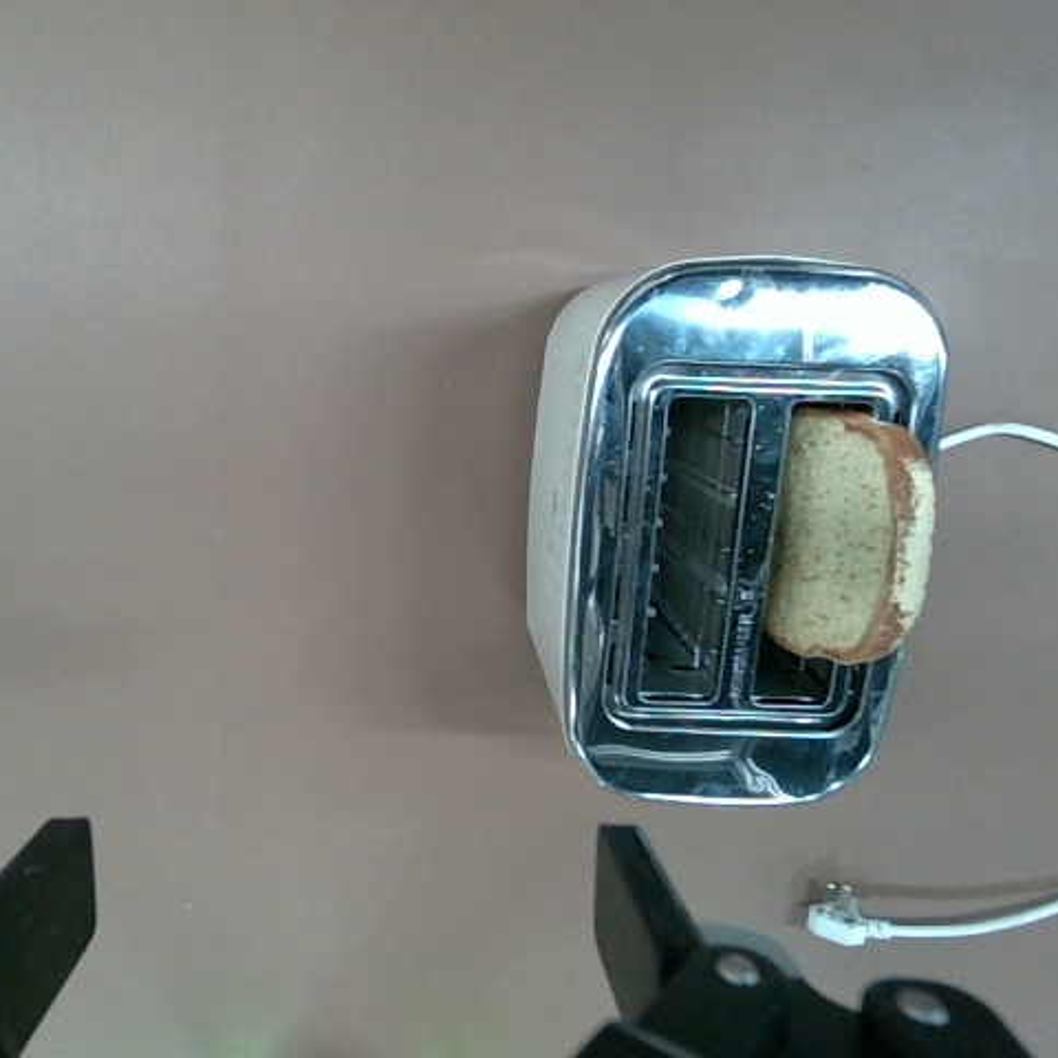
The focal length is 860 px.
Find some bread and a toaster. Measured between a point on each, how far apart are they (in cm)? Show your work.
Bread: pixel (845, 541), depth ~ 34.8 cm
Toaster: pixel (757, 331), depth ~ 35.0 cm
Offset in the image plane ~ 9.3 cm
Depth offset = 35.0 - 34.8 = 0.2 cm
Straight-line distance = sqrt(offset in the image plane**2 + depth offset**2) = sqrt(9.3**2 + 0.2**2) = 9.3 cm
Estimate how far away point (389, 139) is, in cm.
50.3
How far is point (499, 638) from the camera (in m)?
0.575
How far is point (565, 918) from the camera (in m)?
0.626
